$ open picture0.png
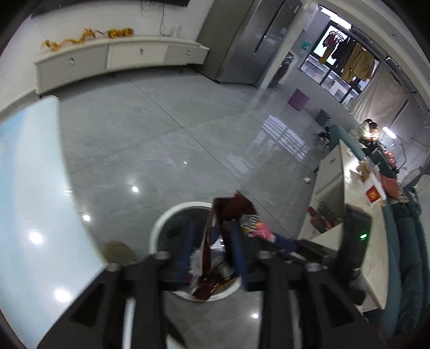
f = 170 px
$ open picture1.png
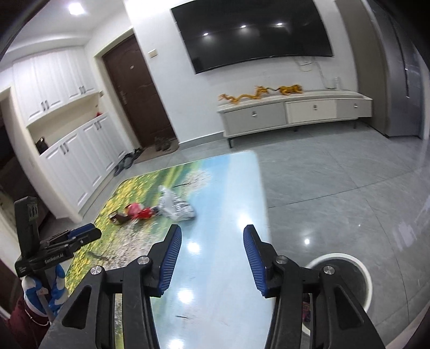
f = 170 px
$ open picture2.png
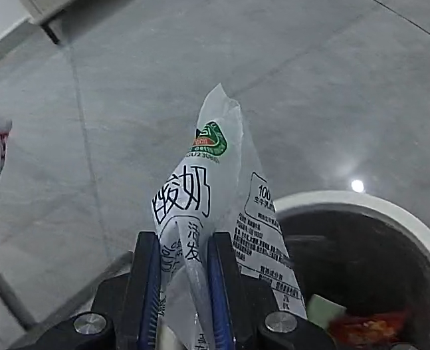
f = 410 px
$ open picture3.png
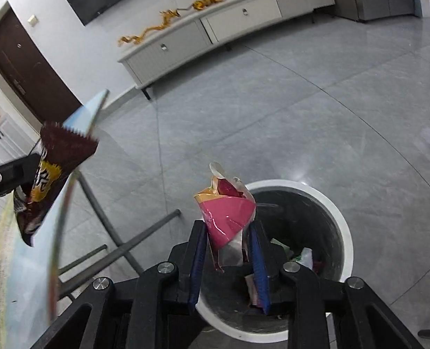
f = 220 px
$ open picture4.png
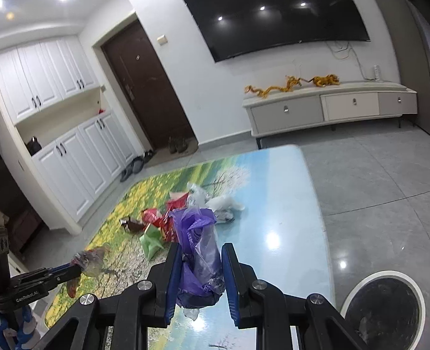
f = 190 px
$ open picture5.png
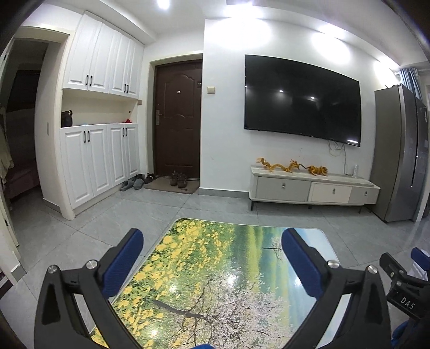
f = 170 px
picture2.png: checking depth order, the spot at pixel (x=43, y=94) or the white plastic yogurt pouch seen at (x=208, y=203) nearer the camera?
white plastic yogurt pouch seen at (x=208, y=203)
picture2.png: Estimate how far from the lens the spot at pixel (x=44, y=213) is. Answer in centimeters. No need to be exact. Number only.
94
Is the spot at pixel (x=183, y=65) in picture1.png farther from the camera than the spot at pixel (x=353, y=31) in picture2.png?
yes
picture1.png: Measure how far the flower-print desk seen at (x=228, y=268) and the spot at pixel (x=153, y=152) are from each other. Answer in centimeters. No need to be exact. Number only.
234
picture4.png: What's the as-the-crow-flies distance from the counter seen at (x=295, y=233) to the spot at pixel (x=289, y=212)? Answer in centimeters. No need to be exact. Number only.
4
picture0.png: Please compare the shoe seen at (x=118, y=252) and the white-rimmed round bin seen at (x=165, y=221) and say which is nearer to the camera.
white-rimmed round bin
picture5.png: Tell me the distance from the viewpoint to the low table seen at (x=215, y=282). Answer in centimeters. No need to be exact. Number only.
35
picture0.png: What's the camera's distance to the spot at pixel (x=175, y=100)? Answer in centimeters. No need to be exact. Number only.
120
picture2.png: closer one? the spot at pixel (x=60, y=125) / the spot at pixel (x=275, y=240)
spot at pixel (x=275, y=240)
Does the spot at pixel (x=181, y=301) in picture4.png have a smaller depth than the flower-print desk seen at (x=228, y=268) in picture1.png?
yes
